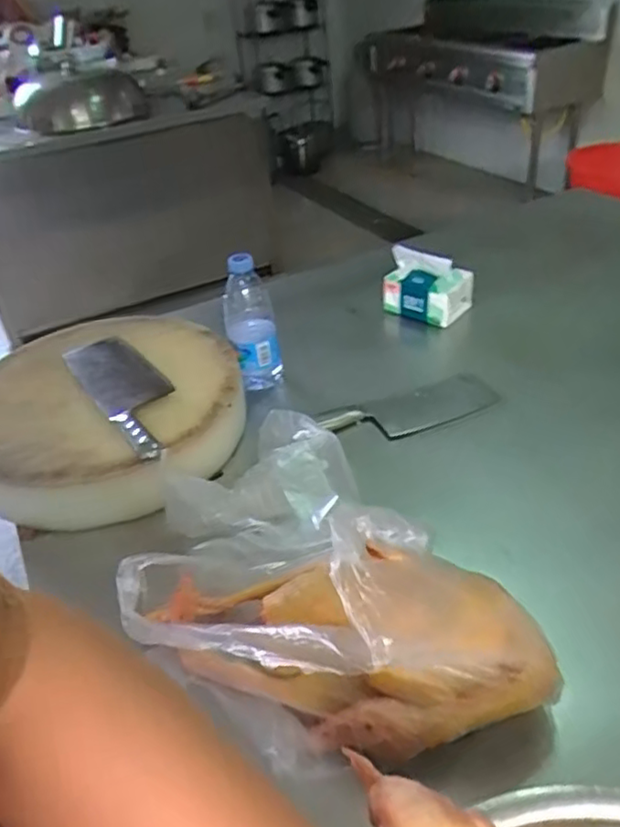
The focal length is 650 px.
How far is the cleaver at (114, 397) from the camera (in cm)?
85.6
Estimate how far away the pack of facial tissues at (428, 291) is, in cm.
105.5
